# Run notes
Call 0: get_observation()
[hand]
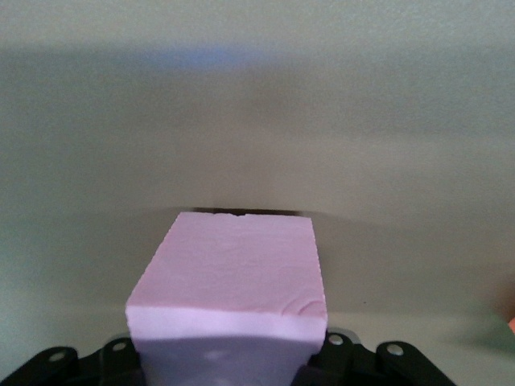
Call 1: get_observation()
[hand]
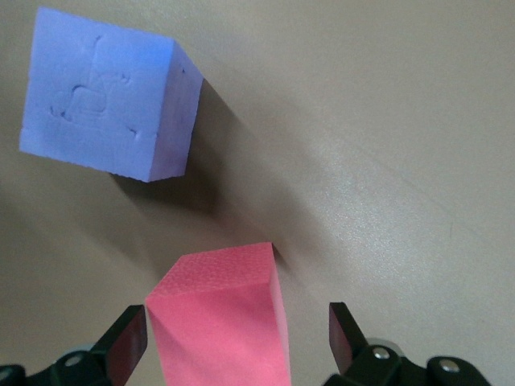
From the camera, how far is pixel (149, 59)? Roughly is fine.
Approximately 13 cm.
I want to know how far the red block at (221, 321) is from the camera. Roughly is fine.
Roughly 13 cm from the viewpoint.
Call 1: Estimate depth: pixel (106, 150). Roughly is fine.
Estimated at 13 cm.
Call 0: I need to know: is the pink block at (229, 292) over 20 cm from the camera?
No
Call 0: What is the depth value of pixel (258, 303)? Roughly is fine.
It's roughly 10 cm from the lens.
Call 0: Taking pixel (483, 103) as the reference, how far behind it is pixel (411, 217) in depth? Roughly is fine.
Around 3 cm, I think.
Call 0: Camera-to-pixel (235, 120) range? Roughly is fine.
About 13 cm from the camera.
